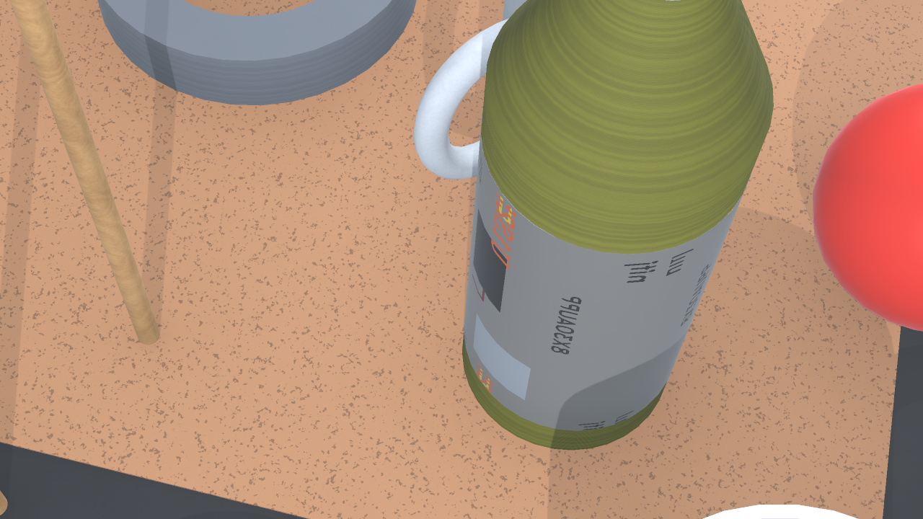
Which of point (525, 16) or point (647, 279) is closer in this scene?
point (525, 16)

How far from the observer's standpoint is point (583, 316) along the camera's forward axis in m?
0.328

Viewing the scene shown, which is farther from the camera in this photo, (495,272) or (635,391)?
(635,391)

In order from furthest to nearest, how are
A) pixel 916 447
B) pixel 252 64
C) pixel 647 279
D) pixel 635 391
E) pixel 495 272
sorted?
pixel 252 64 → pixel 916 447 → pixel 635 391 → pixel 495 272 → pixel 647 279

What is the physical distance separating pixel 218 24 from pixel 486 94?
0.171 metres

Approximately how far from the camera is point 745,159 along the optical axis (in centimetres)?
28.8

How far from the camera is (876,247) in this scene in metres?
0.383

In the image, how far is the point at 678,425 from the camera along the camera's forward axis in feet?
1.333

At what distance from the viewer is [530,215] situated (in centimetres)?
30.2

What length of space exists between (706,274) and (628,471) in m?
0.089

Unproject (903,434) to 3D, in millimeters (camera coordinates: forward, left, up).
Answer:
(408, -130, -51)

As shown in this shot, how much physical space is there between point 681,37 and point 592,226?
49 mm

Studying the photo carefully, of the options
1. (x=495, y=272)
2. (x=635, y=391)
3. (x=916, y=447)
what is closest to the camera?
(x=495, y=272)

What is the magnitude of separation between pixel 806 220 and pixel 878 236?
0.061 metres

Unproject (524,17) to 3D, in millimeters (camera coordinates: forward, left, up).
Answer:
(289, -13, 50)

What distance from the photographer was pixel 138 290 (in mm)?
385

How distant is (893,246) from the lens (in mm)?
380

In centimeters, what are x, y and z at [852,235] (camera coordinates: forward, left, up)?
(38.9, -11.0, 0.7)

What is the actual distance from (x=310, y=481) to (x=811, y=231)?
176mm

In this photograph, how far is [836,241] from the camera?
0.396m

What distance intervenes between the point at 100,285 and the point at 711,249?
0.197 metres

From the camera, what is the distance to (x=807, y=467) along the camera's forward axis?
1.317 ft

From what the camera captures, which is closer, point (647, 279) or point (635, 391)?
point (647, 279)
